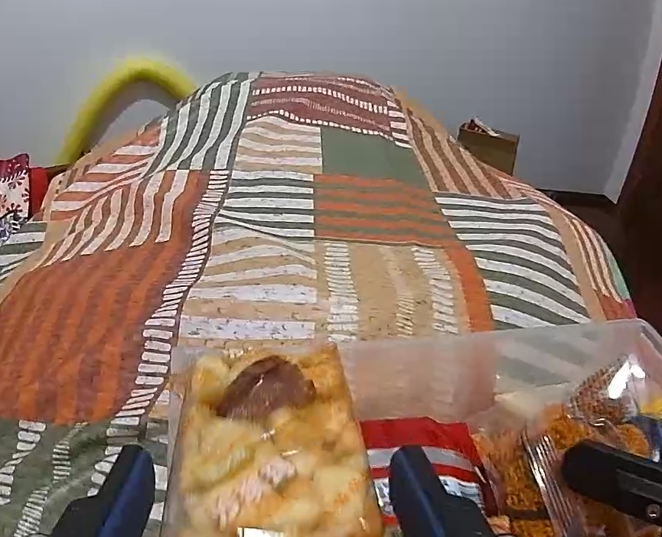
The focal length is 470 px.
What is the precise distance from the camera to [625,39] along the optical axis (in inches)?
63.51

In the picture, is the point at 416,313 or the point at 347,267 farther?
the point at 347,267

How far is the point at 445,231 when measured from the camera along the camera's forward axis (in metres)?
0.39

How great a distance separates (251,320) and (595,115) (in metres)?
2.14

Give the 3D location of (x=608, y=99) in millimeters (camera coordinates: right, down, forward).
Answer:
(1270, -807, 1783)

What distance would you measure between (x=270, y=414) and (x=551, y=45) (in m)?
1.93

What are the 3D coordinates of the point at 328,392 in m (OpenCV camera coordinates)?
(0.000, 0.036, 0.132)

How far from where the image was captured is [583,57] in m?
1.63

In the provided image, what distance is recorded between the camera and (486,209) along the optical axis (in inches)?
17.38

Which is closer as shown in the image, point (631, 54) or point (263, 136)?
point (263, 136)

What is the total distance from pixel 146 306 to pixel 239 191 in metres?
0.17

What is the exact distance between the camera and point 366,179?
447mm

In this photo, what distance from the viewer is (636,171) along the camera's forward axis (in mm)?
1911

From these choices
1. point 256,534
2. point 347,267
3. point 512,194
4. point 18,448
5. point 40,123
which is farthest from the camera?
point 40,123

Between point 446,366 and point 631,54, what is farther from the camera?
point 631,54

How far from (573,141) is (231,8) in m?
1.52

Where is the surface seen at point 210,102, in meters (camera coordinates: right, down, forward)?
(-0.144, -0.210, 0.549)

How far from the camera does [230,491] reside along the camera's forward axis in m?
0.10

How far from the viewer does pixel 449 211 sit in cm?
42.8

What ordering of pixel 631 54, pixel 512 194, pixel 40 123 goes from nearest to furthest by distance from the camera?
1. pixel 512 194
2. pixel 40 123
3. pixel 631 54

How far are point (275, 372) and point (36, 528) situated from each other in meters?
0.14

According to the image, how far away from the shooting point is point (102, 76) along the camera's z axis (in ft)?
3.94

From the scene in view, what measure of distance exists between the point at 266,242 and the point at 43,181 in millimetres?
630
